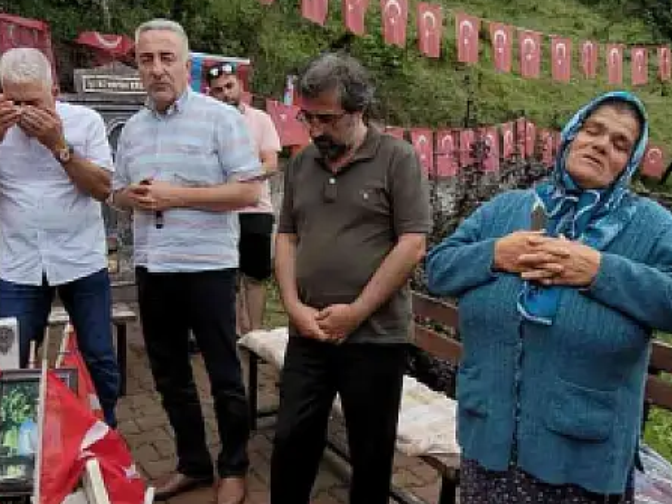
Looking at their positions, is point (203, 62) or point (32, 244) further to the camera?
point (203, 62)

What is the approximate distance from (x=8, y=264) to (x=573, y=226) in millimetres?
2262

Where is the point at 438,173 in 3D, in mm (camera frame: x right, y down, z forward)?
(1102, -828, 8017)

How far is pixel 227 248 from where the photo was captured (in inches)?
119

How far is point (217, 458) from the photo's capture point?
3.82 meters

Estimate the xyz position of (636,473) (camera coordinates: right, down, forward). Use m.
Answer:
(1.07, 0.79, 2.56)

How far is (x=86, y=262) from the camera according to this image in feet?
10.1

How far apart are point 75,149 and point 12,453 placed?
54.5 inches

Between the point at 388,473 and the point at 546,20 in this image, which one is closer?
the point at 388,473

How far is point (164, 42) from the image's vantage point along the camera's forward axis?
115 inches

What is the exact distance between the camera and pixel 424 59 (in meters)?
12.8

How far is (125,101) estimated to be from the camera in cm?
642

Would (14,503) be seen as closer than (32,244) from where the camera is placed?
Yes

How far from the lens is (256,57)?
963 cm

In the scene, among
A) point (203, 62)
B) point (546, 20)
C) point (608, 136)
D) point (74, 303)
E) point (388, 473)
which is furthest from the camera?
point (546, 20)

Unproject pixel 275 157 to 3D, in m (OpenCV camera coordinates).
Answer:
(-0.39, -0.60, 4.79)

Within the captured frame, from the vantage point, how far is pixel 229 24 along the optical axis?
9758mm

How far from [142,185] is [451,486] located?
1.61m

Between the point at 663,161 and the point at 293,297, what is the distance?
1246cm

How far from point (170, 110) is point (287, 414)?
1.31 metres

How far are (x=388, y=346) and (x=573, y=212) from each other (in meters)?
0.84

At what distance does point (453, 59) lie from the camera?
13689mm

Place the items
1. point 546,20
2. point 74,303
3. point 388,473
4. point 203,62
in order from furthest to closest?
point 546,20
point 203,62
point 74,303
point 388,473
